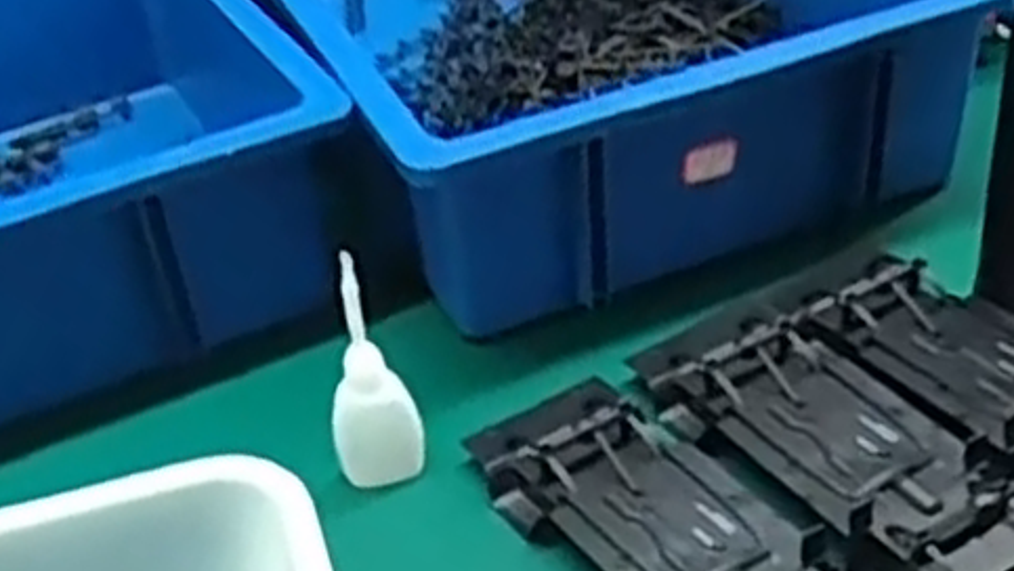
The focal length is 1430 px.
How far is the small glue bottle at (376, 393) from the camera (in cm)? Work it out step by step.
Edges: (347, 250), (387, 488)
Physical size ~ 9.8 cm
Size in pixels = sqrt((387 - 347)**2 + (488 - 250)**2) = 241 px
Depth = focal length * physical size / size in pixels = 1430 * 9.8 / 241 = 58.1 cm
